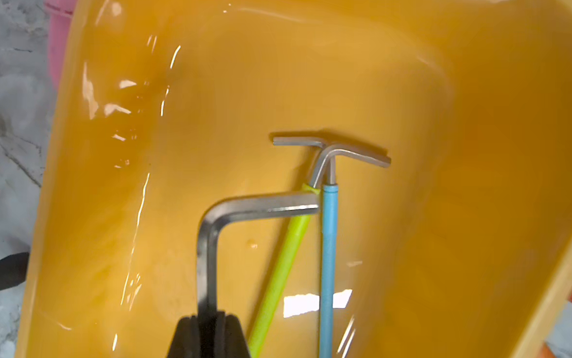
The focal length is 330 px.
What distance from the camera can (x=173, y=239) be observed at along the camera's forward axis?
178 mm

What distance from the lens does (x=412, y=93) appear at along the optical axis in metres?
0.158

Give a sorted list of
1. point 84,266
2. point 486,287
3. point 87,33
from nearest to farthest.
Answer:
point 87,33 → point 486,287 → point 84,266

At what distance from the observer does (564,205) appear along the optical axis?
0.364 ft

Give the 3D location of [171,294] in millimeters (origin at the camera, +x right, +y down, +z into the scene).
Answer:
(-67, 63, 186)

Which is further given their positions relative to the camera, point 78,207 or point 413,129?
point 413,129

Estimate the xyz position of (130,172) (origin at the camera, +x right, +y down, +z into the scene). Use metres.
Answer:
(-0.081, -0.003, 0.158)

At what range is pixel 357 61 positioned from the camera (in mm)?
156

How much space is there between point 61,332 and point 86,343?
0.092 feet

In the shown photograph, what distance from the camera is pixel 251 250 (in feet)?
0.586

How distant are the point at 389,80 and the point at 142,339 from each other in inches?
7.48

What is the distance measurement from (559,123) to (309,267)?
0.110 metres

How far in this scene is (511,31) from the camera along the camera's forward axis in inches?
4.23

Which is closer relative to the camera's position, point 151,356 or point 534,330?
point 534,330

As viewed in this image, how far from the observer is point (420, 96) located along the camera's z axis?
0.158 m

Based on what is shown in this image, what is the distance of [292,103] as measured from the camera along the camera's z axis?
0.526 feet

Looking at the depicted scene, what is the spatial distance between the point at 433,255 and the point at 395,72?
2.89 inches
